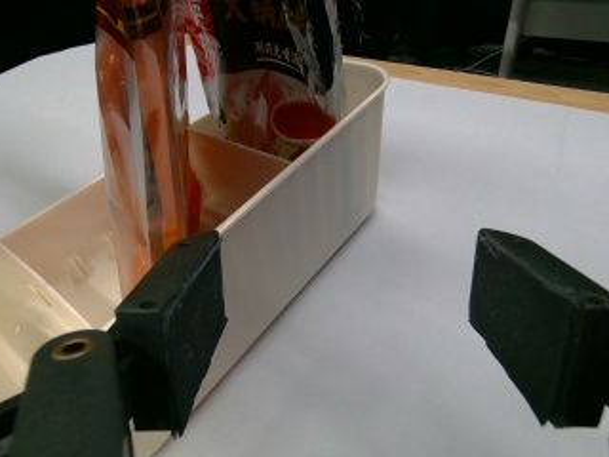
**Question:** The bin at 309,219 and the point at 202,77: distance?
**Answer:** 144mm

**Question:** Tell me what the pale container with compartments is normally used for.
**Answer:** It is normally used for storing and sorting small items in separate sections.

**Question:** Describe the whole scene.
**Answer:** A cream-coloured divided container sits on a white surface, with shiny packages in red, orange and black standing inside it. Two dark gripper fingers reach into the view from the lower left and the right. The background beyond the table is mostly dark.

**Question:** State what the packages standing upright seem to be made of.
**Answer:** They seem to be made of thin, shiny plastic film.

**Question:** camera to the bin at 309,219 distance pls
**Answer:** 203mm

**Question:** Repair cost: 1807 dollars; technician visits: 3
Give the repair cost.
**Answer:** 1807 dollars

